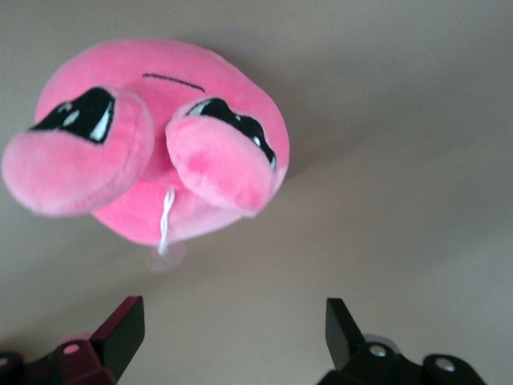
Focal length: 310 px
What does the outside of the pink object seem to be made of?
Soft, fuzzy plush fabric
Relative to where the hand is now, is the toy located at column 153, row 153 left or right?
left
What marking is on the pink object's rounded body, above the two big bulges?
A thin dark line
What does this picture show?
A pink stuffed toy with two bulging parts marked in black and white sits against a plain greyish surface, with the dark jaws of a gripper at the bottom of the view.
